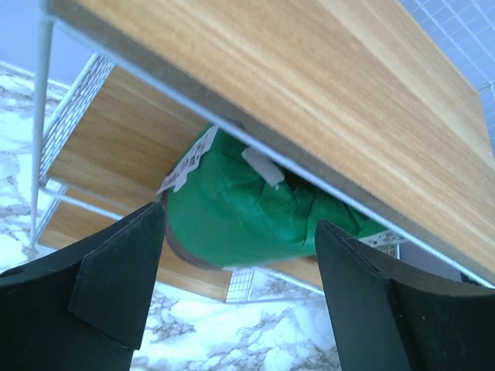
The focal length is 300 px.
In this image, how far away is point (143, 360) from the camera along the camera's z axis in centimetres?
43.0

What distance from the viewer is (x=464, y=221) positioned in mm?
179

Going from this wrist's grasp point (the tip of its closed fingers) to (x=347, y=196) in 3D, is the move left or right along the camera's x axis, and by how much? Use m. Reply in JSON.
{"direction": "right", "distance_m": 0.051}

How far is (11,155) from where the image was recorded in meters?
0.41

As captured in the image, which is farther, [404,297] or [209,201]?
[209,201]

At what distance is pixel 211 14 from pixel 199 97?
0.03 metres

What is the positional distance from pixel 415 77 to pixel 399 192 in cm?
10.5

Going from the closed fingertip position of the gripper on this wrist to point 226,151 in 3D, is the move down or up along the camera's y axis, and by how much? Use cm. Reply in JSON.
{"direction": "up", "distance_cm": 3.9}

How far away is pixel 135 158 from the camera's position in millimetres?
249

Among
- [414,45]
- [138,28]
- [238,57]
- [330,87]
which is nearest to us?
[138,28]

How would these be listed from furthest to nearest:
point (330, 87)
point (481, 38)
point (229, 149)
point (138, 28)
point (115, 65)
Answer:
point (481, 38) → point (115, 65) → point (229, 149) → point (330, 87) → point (138, 28)

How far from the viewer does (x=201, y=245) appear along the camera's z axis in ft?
0.68

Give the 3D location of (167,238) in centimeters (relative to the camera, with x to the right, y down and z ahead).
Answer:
(-6.4, 3.8, 23.7)

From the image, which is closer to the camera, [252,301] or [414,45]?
[414,45]

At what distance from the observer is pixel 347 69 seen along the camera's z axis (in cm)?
15.2

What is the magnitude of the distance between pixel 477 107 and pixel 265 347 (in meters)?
0.48

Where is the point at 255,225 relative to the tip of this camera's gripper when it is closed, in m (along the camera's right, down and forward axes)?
(0.009, 0.000, 0.012)

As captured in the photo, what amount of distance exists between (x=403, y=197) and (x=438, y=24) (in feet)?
1.00

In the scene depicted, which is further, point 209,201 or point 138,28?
point 209,201

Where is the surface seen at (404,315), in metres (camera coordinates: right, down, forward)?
(0.033, 0.027, 0.064)

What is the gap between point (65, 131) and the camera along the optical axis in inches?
8.36

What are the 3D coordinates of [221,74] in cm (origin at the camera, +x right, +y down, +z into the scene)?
(-0.9, -3.8, 10.2)

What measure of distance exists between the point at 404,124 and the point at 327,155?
7.9 cm

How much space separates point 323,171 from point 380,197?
32 mm

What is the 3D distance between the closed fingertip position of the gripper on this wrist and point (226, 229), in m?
0.03

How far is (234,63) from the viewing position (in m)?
0.11

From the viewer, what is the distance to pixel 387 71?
179 mm
